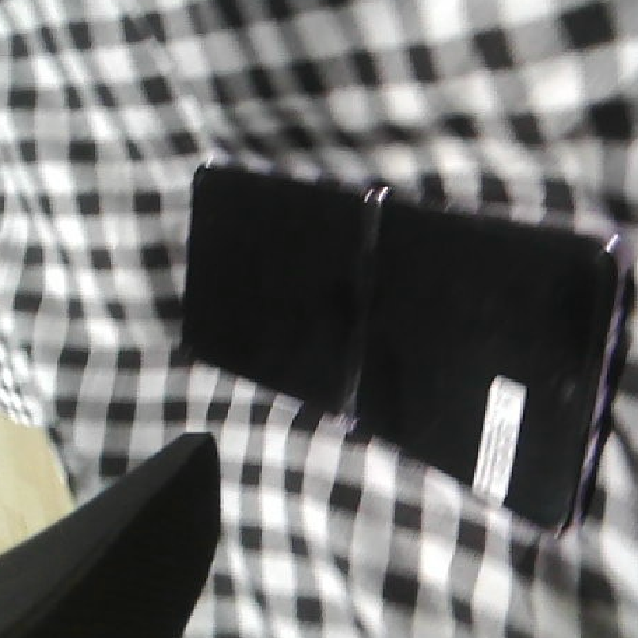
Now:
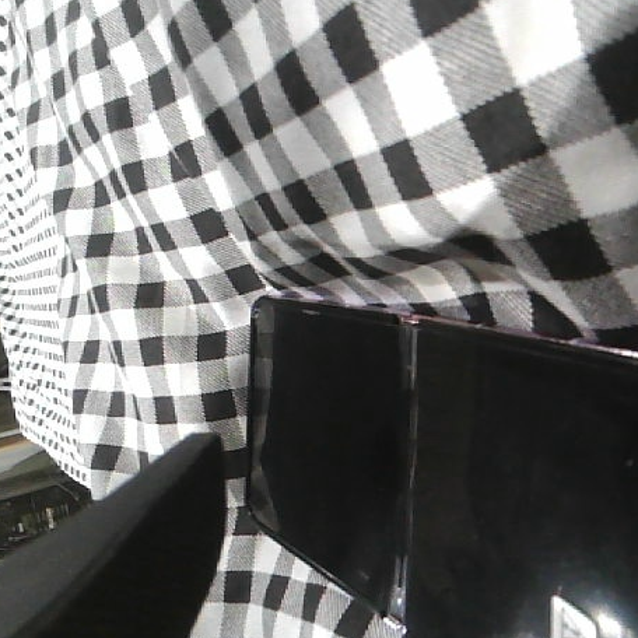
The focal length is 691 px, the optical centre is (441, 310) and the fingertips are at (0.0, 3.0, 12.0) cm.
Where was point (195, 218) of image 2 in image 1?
[142, 82]
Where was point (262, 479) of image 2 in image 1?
[199, 320]
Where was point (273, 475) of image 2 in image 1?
[214, 313]
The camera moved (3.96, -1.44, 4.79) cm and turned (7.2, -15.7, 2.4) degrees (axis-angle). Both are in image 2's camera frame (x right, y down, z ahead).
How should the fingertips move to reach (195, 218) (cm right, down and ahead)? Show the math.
Match in image 1: (142, 82)
Lens distortion: small
Corrected for the turn = (142, 82) rotated by (-7.2, 15.7, -2.4) degrees = (347, 196)
Shift in x = 347 - 195 = 152 px
Pixels from centre = 347 - 441 = -94 px
Depth = (focal length × move right - pixels from centre × move ahead) / shift = (691 × 3.96 - (-94) × 4.79) / 152 = (2736.36 - (-450.26)) / 152 = 3186.62 / 152 = 21.0 cm
Right of the camera = (x - centre x) × depth / focal length = (195 - 441) × 21.0 / 691 = -7.5 cm
Down from the camera = (y - centre y) × depth / focal length = (218 - 310) × 21.0 / 691 = -2.8 cm
Offset = (right, down, depth) - fingertips = (-7.5, -2.8, 21.0) - (0.0, 3.0, 12.0) = (-7.5, -5.8, 9.0) cm
Between the fingers? no
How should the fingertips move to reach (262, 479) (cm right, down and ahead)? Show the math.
Match in image 1: (199, 320)
Lens distortion: small
Corrected for the turn = (199, 320) rotated by (-7.2, 15.7, -2.4) degrees = (399, 411)
Shift in x = 399 - 262 = 137 px
Pixels from centre = 399 - 441 = -42 px
Depth = (focal length × move right - pixels from centre × move ahead) / shift = (691 × 3.96 - (-42) × 4.79) / 137 = (2736.36 - (-201.18)) / 137 = 2937.54 / 137 = 21.4 cm
Right of the camera = (x - centre x) × depth / focal length = (262 - 441) × 21.4 / 691 = -5.5 cm
Down from the camera = (y - centre y) × depth / focal length = (479 - 310) × 21.4 / 691 = 5.2 cm
Offset = (right, down, depth) - fingertips = (-5.5, 5.2, 21.4) - (0.0, 3.0, 12.0) = (-5.5, 2.2, 9.4) cm
Between the fingers? no
